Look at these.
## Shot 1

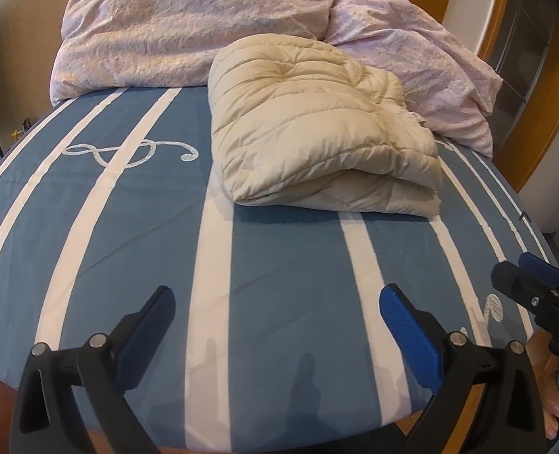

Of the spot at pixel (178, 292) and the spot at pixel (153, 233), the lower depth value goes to the spot at pixel (178, 292).
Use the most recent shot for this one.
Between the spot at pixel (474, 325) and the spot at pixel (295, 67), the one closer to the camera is the spot at pixel (474, 325).
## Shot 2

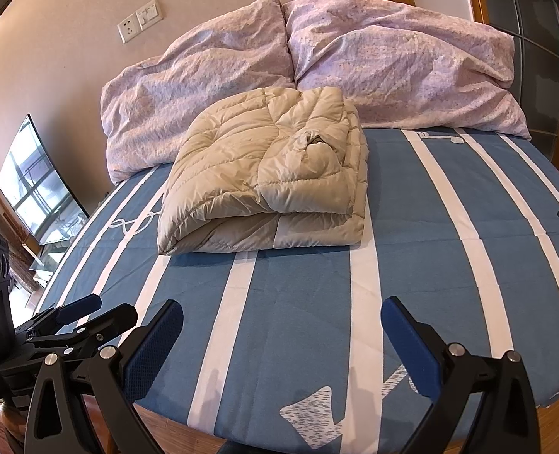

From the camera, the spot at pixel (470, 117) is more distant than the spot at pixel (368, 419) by 22.0 cm.
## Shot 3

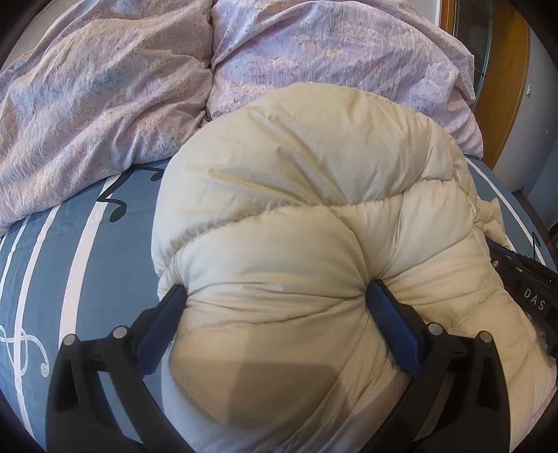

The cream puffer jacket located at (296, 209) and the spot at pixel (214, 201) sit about 3.5 cm from each other.
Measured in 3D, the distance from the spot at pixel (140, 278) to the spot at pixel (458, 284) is 22.3 cm.
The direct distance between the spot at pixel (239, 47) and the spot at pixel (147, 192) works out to 22.3 cm.
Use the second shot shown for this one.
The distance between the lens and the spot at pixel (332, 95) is 31.4 cm.
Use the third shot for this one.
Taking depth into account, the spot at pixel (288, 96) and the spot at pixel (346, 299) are 10.3 cm apart.
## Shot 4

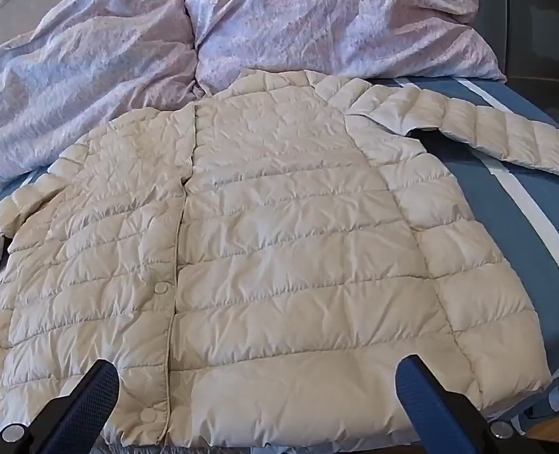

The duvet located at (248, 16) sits 50.6 cm from the camera.
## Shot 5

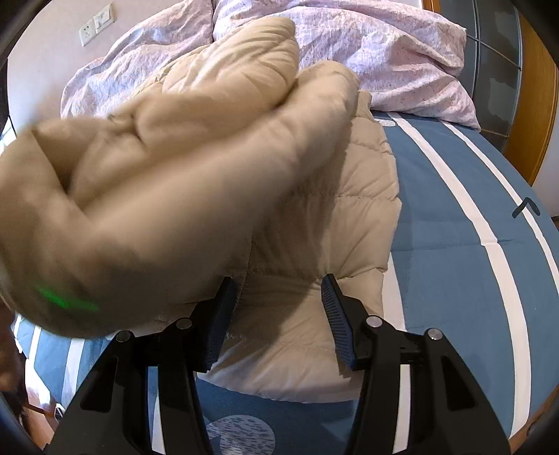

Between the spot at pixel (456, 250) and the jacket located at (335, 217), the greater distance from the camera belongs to the spot at pixel (456, 250).
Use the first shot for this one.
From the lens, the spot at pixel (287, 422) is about 12.4 cm away.
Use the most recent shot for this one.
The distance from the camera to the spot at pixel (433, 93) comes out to 27.9 cm.
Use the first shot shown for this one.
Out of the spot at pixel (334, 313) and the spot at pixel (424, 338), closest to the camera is the spot at pixel (424, 338).
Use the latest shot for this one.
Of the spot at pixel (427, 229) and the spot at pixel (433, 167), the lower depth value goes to the spot at pixel (427, 229).
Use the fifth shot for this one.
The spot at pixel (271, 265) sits 11.8 cm from the camera.
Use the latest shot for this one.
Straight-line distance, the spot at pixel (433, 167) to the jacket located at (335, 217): 20.6 cm.
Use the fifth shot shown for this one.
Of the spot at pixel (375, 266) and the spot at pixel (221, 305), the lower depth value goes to the spot at pixel (221, 305).
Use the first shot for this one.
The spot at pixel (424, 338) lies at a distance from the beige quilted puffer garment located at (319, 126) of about 17.4 cm.
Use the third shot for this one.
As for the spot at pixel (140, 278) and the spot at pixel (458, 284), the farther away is the spot at pixel (140, 278).
